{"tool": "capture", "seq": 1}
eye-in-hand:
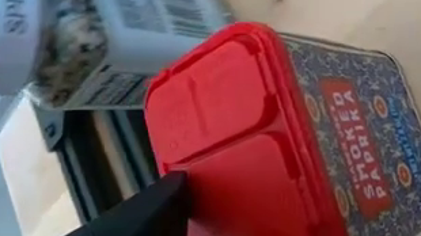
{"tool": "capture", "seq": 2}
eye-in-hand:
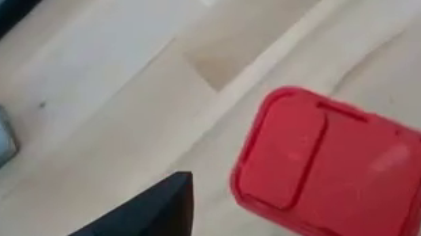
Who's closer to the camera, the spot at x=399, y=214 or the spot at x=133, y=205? spot at x=133, y=205
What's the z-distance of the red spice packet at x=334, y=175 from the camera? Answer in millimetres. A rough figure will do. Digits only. 145
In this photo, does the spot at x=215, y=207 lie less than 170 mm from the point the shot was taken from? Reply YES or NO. NO
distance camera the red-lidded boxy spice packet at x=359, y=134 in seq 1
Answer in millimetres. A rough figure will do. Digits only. 106
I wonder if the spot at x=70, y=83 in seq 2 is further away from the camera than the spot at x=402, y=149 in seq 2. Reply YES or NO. YES
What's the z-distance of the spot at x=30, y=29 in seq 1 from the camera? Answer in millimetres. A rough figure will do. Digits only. 141
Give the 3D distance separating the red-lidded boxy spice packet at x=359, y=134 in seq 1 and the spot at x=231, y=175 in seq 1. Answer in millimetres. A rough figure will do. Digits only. 34
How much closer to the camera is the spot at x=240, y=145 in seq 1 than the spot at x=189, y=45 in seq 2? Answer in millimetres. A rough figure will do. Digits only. 176
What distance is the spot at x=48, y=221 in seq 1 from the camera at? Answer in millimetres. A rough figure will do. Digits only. 311
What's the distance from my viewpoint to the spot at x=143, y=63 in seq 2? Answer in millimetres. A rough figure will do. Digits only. 281
